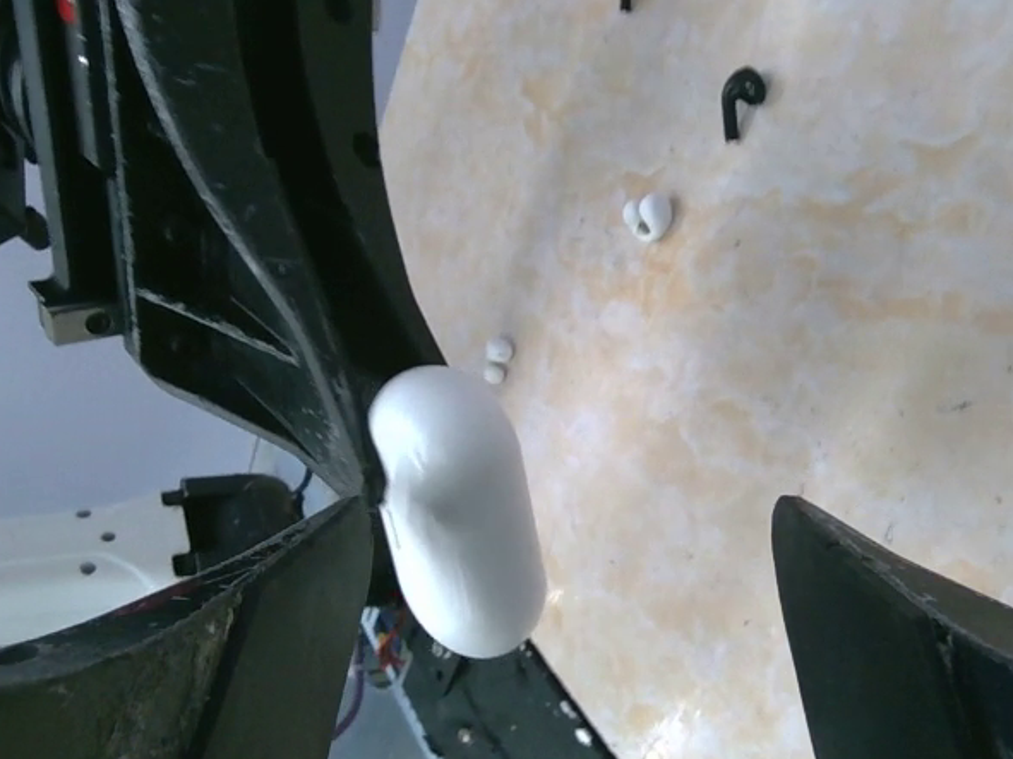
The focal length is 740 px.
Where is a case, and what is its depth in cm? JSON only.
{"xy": [456, 507], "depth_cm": 15.3}
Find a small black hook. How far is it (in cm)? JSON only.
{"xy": [736, 91], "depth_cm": 32.1}
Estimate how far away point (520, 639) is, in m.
0.167
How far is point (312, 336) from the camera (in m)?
0.157
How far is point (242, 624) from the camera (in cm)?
9.1
